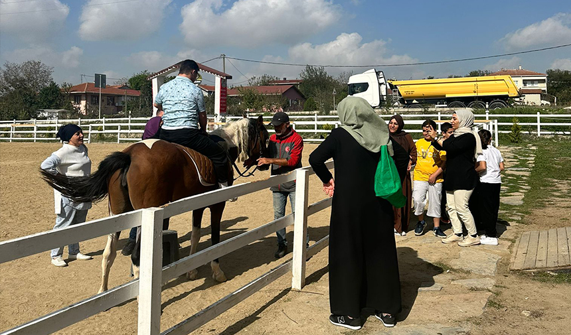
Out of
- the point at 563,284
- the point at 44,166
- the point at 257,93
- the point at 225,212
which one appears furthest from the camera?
the point at 257,93

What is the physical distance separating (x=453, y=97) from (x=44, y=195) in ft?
94.4

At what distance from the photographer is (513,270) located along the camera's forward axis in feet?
16.7

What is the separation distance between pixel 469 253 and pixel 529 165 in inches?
382

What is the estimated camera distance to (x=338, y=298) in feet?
12.4

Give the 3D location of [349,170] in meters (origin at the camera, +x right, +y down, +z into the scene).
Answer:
(0.51, 0.02, 3.73)

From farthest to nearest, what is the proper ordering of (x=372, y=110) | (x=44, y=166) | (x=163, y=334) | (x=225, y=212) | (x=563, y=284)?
1. (x=225, y=212)
2. (x=44, y=166)
3. (x=563, y=284)
4. (x=372, y=110)
5. (x=163, y=334)

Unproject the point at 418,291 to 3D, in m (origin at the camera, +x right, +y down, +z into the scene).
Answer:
(1.29, 1.20, 4.57)

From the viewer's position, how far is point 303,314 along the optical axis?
403 centimetres

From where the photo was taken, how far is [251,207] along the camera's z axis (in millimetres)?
9414

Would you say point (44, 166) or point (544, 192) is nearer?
point (44, 166)

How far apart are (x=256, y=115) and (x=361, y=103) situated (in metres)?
31.6

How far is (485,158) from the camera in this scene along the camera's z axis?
6.55 m

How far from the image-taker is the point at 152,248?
112 inches

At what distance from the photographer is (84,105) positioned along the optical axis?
67562 mm

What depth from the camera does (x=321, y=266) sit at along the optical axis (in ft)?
18.0

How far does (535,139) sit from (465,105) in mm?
11329

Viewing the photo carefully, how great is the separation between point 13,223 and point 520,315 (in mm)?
7475

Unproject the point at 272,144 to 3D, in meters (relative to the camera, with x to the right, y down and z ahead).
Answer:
(-0.17, -0.31, 6.21)

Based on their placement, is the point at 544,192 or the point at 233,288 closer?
the point at 233,288

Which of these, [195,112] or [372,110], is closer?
[372,110]

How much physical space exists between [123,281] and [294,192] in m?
2.24

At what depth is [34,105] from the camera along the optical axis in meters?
56.7
